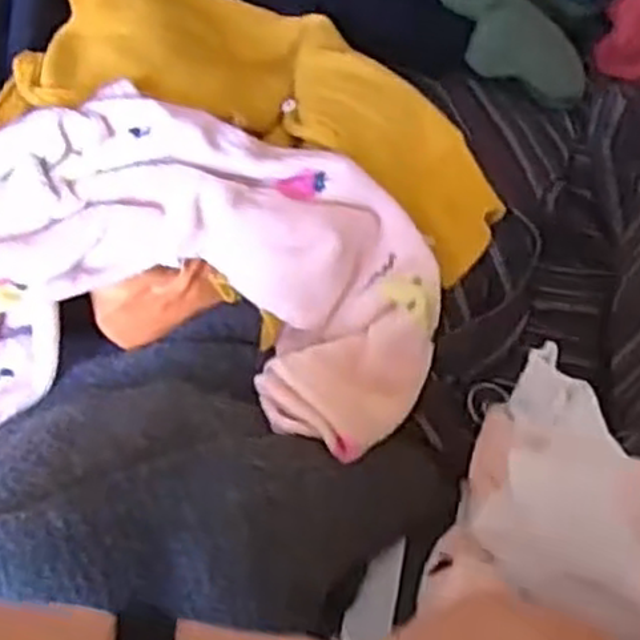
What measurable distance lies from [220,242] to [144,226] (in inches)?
2.01

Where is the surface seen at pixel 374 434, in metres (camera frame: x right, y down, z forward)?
(0.031, 0.068, 0.576)

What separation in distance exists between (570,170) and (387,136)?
0.540 feet

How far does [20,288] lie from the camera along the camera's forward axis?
548 mm

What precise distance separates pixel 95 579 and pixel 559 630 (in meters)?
0.24

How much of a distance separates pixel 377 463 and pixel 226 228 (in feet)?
0.58

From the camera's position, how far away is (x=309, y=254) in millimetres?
586

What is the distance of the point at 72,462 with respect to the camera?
20.86 inches

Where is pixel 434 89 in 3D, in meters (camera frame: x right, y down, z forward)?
(0.093, -0.192, 0.732)

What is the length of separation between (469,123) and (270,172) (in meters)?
0.21

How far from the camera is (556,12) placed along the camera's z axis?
2.585 feet

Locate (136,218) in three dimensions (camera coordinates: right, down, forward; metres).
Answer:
(-0.121, -0.067, 0.569)

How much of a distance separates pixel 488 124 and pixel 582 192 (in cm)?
9.0

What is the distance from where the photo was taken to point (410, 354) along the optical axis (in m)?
0.61

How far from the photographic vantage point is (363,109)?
0.65 metres

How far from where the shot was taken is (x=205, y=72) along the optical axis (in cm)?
65.8

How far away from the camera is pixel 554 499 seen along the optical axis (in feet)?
1.49

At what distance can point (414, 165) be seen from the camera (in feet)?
2.11
